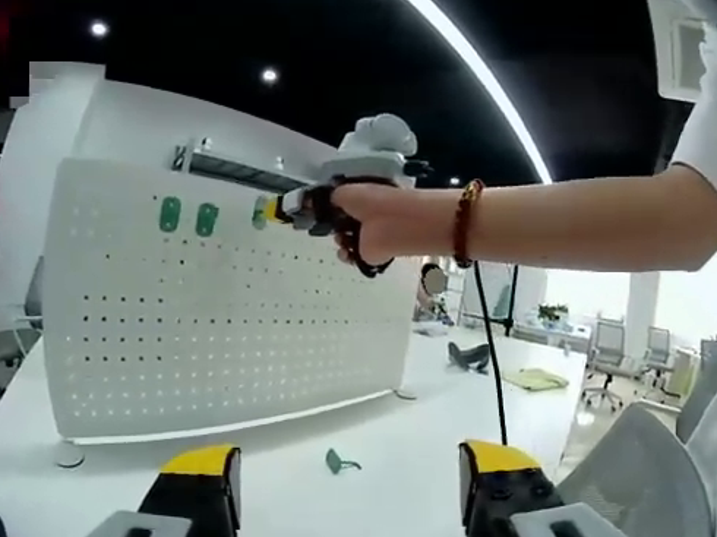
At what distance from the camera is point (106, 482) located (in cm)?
19.6

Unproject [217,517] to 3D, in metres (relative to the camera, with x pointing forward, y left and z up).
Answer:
(0.055, 0.037, -0.064)

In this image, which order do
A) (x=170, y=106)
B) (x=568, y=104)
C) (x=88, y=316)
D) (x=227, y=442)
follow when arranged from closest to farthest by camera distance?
1. (x=88, y=316)
2. (x=227, y=442)
3. (x=170, y=106)
4. (x=568, y=104)

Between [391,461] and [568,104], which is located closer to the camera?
[391,461]

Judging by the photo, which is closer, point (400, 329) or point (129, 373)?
point (129, 373)

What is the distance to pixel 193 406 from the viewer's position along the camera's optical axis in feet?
1.208

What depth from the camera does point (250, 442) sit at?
38.5cm

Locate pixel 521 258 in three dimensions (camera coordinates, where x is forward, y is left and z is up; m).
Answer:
(0.188, -0.109, 0.009)

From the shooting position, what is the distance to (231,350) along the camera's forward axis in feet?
1.354

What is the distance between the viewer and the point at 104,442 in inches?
10.32

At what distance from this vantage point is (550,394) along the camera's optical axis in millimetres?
762

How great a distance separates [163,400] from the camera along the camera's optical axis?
0.334 metres

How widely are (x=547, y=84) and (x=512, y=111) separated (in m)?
0.705

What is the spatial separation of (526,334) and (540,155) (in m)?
1.983

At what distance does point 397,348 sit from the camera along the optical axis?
696 mm

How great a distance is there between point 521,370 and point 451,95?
2.902 meters

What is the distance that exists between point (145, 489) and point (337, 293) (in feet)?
1.431

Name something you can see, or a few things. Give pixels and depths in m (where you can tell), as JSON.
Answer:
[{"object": "bead bracelet", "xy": [466, 223]}, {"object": "white table", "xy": [308, 530], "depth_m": 0.230}]
